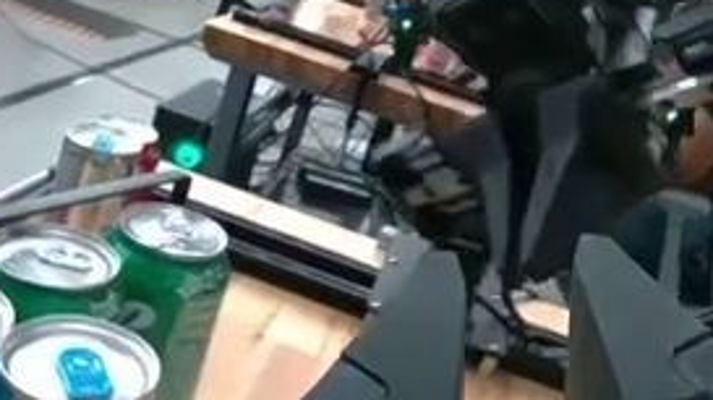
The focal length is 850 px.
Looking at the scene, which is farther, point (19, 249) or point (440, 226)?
point (440, 226)

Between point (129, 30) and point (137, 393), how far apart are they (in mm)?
4781

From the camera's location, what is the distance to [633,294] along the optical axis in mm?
91

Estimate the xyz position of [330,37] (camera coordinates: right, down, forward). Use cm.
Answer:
(-6.0, -38.2, 197.9)

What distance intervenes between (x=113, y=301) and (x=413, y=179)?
0.150 m

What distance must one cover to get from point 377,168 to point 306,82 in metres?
1.418

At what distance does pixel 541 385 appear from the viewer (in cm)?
75.5

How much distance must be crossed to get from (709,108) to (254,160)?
2.166 metres

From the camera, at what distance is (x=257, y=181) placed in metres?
2.706

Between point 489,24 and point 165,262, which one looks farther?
point 165,262

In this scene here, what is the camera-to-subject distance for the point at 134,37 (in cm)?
466.6

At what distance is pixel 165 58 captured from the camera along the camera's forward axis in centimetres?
451.5

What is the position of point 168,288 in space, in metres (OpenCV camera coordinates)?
(-0.087, 0.041, 0.402)

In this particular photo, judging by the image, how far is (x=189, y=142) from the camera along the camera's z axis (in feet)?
7.613

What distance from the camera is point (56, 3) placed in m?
4.804

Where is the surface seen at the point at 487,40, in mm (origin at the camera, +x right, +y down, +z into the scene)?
(57, -69, 360)

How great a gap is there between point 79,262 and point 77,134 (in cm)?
25.2

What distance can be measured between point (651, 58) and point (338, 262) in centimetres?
53.0

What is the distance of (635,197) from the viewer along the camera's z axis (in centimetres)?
34.5

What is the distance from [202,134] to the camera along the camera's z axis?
230.0 centimetres
